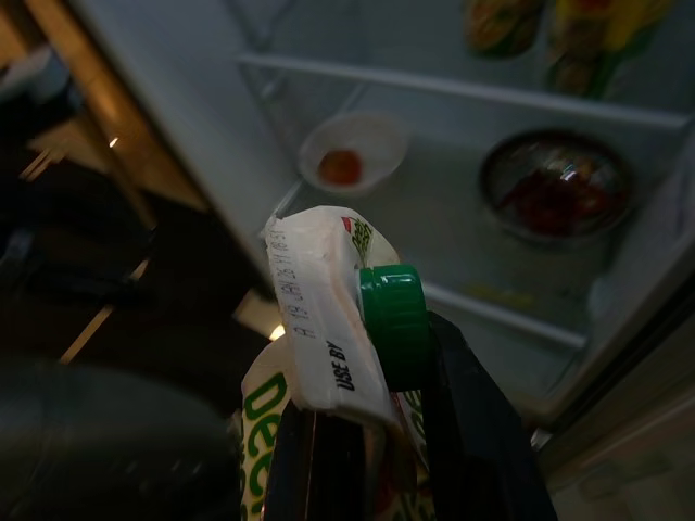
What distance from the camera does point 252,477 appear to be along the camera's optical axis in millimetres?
103

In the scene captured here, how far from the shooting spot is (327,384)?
0.216 feet

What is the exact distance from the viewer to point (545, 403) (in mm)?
582

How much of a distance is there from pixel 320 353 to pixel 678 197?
0.355 meters

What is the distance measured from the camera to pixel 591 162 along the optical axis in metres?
0.490

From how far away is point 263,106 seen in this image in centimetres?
57.1

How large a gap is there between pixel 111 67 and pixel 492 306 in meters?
0.462

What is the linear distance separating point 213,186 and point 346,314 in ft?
1.648

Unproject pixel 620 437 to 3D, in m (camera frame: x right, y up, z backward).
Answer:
(0.196, -0.135, -0.313)

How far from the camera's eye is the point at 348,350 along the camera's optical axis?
7.2 centimetres

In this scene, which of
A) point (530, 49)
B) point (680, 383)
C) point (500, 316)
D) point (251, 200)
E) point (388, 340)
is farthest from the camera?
point (251, 200)

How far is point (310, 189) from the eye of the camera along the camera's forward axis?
26.08 inches

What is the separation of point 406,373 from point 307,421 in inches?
0.97

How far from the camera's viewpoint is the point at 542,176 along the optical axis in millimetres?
524

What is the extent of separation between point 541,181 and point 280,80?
13.91 inches

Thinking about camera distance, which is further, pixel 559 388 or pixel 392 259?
pixel 559 388

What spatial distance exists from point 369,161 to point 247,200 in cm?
17.7

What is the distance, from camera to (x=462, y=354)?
80mm

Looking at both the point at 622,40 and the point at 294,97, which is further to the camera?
the point at 294,97

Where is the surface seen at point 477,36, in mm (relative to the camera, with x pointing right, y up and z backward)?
(114, 188, -385)

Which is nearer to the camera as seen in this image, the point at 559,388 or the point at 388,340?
the point at 388,340

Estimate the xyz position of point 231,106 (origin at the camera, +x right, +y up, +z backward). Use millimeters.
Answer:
(-140, 174, -530)

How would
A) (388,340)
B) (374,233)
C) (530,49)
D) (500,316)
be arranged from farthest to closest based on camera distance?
(500,316), (530,49), (374,233), (388,340)
